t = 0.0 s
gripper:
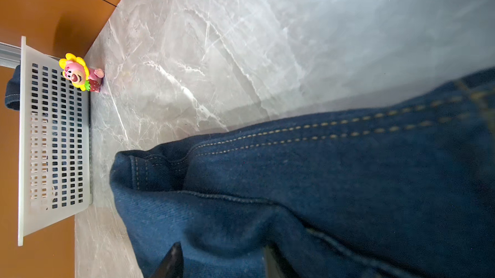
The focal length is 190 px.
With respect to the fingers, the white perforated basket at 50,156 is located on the left.
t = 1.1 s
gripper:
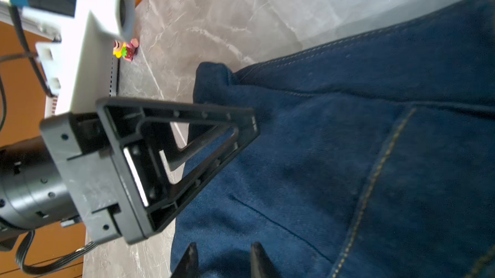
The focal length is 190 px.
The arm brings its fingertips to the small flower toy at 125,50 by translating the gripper 191 mm left, 78 mm up and 351 mm forward.
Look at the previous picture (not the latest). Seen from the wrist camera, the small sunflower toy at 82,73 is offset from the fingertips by 247 mm left.
